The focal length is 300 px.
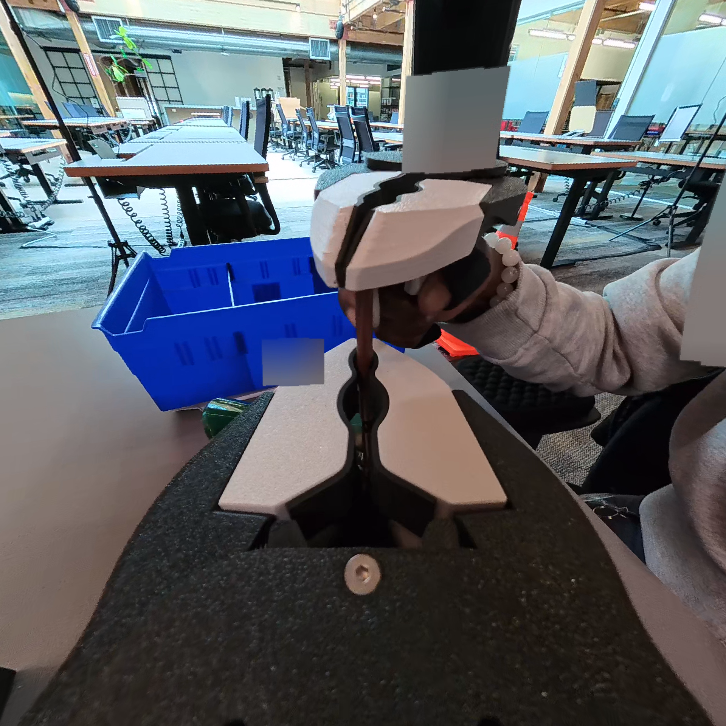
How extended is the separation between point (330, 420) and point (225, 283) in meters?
0.41

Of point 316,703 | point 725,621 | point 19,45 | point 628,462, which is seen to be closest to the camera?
point 316,703

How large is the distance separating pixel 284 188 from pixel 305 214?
59.91 inches

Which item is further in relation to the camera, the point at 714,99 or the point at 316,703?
the point at 714,99

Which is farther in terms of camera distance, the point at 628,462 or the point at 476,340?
the point at 628,462

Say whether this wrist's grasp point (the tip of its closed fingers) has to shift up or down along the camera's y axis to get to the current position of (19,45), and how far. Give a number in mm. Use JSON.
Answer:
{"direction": "up", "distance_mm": 4752}

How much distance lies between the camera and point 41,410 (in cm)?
31.3

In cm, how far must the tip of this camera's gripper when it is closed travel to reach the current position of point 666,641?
25.1

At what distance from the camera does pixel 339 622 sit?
0.146 ft

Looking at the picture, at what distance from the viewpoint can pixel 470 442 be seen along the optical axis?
0.08 meters

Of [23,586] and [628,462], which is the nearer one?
[23,586]

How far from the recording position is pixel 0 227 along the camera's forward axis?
2.83m

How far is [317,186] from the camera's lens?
0.390 feet

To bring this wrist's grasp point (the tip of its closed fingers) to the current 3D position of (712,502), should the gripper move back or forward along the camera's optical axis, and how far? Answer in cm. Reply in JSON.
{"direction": "forward", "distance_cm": 9.6}

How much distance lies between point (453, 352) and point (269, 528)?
841mm

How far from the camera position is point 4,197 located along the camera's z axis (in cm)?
278.8

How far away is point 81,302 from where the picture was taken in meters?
1.89

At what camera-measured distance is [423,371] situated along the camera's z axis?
104 mm

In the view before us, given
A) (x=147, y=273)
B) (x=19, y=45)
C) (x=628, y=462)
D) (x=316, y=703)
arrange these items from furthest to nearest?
(x=19, y=45)
(x=628, y=462)
(x=147, y=273)
(x=316, y=703)

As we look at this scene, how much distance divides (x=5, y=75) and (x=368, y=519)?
7945 millimetres

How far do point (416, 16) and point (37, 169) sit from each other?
519.7 centimetres

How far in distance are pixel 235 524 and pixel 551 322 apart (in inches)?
11.09

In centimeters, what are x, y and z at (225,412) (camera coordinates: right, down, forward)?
(-5.4, 1.9, 11.9)

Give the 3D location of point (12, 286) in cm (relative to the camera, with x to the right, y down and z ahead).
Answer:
(-235.5, -51.5, 204.8)

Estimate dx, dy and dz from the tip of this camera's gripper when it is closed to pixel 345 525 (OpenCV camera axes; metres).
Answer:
(-0.014, 0.131, 0.084)

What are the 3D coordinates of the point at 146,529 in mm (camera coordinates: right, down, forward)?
(-43, 33, 60)

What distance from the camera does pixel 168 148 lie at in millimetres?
1702
